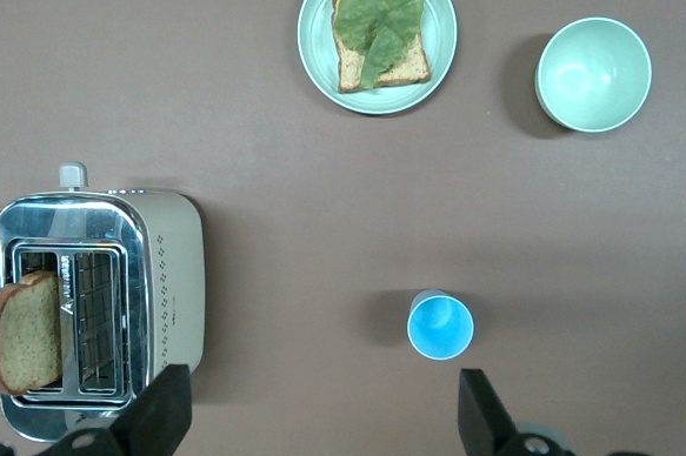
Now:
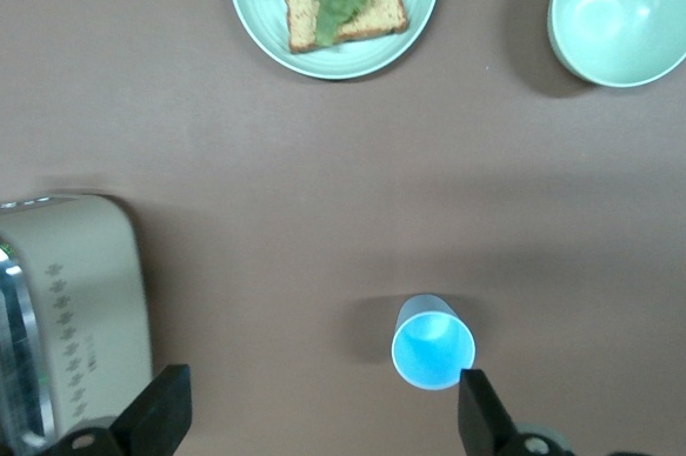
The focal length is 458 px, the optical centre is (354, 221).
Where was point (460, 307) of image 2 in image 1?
[462, 299]
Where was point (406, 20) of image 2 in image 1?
[429, 73]
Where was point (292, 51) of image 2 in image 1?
[340, 91]
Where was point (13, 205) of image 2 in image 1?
[125, 192]
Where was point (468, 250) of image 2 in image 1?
[469, 255]
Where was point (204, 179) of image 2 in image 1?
[261, 186]
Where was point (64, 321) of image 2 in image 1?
[163, 279]
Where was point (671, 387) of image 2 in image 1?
[632, 379]
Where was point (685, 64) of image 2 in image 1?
[638, 119]
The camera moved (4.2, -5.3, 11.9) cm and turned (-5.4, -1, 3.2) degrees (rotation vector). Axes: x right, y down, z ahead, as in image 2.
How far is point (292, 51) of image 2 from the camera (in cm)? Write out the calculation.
In image 1: (340, 91)
Lens distortion: small
Without the rotation = (340, 91) rotated by (5.4, 1, -3.2) degrees = (339, 44)
Parallax in x = 339 − 292 = 47 px
Pixels from centre = 339 − 354 = -15 px
Depth = (focal length × move right − pixels from centre × move ahead) / parallax = (458 × 4.2 − (-15) × 11.9) / 47 = (1923.6 − (-178.5)) / 47 = 2102.1 / 47 = 44.7 cm
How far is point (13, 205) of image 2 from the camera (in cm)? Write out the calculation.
In image 1: (125, 192)
Lens distortion: small
Without the rotation = (125, 192) rotated by (5.4, 1, -3.2) degrees = (130, 161)
Parallax in x = 130 − 13 = 117 px
Pixels from centre = 130 − 354 = -224 px
Depth = (focal length × move right − pixels from centre × move ahead) / parallax = (458 × 4.2 − (-224) × 11.9) / 117 = (1923.6 − (-2665.6)) / 117 = 4589.2 / 117 = 39.2 cm
